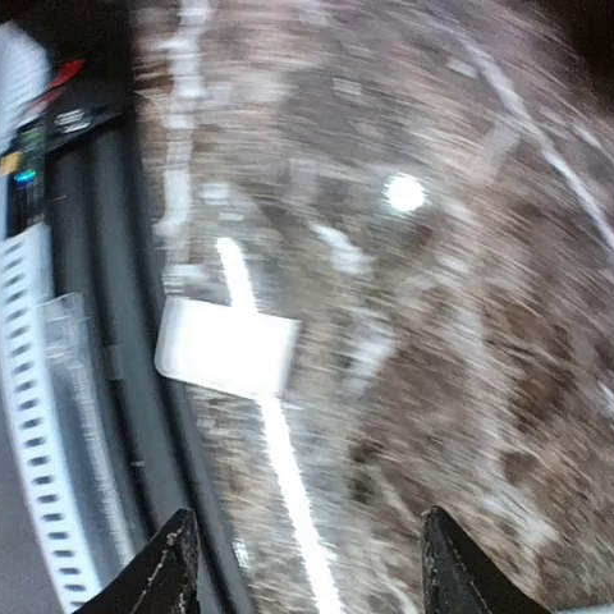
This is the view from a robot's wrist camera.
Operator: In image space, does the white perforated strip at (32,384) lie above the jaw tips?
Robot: yes
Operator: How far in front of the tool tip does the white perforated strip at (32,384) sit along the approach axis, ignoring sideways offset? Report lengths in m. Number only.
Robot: 0.111
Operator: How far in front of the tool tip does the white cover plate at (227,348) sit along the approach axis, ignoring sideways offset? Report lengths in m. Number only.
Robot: 0.103
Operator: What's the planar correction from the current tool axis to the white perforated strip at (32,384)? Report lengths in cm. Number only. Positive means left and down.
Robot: 15.7, 4.3
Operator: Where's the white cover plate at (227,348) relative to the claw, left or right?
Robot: left
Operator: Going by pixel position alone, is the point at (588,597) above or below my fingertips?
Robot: below
